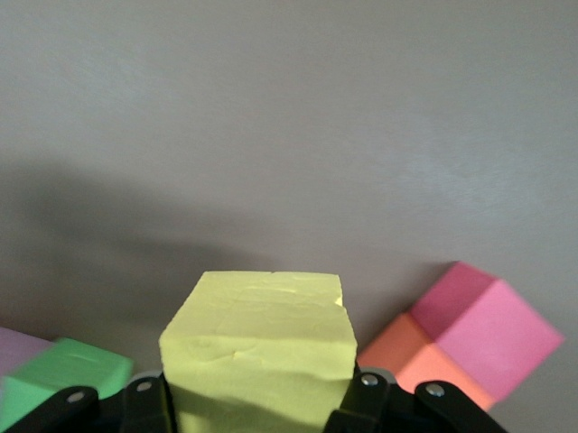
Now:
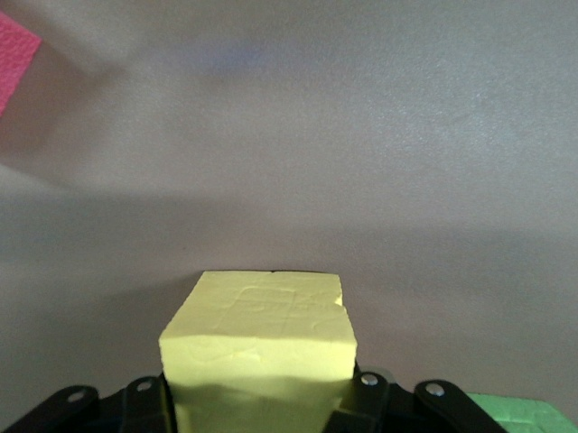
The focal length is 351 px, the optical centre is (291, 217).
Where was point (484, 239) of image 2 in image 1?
[95, 249]
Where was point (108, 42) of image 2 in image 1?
out of view
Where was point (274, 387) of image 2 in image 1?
moved
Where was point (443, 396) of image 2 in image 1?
on the gripper
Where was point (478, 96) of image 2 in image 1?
[97, 166]
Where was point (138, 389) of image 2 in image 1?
on the gripper
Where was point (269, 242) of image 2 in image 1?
out of view
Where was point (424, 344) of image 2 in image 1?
[56, 307]
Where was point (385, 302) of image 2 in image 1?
[34, 276]
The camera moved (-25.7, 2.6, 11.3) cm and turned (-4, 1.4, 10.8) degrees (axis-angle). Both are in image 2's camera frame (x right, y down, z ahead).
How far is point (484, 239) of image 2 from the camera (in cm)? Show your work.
Same point in image 1: (95, 249)
Lens distortion: small
With the camera's turn undone = (95, 249) rotated by (4, -1.4, -10.8) degrees = (92, 262)
Parallax in x = 92 − 484 = -392 px
Pixels from centre = 92 − 291 = -199 px
Depth = (focal length × move right − pixels from centre × move ahead) / parallax = (351 × (-25.7) − (-199) × 11.3) / (-392) = (-9020.7 − (-2248.7)) / (-392) = -6772 / (-392) = 17.3 cm
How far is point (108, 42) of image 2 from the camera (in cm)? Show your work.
Same point in image 1: out of view, so can't triangulate
Depth by eye ≈ 15.4 cm
